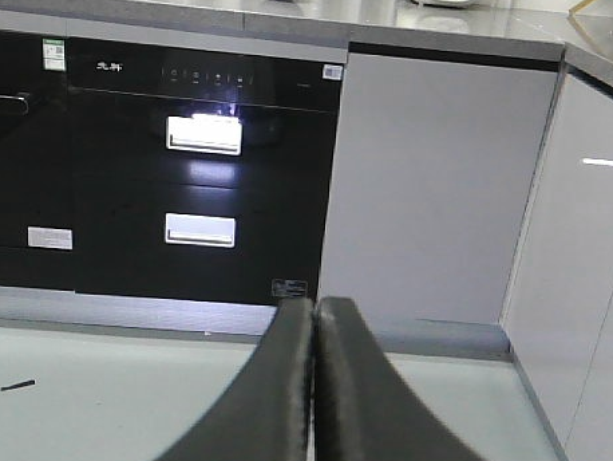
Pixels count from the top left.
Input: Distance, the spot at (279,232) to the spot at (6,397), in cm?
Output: 68.4 cm.
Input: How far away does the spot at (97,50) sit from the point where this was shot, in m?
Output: 1.396 m.
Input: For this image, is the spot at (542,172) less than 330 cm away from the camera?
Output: Yes.
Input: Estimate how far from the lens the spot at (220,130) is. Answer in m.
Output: 1.479 m.
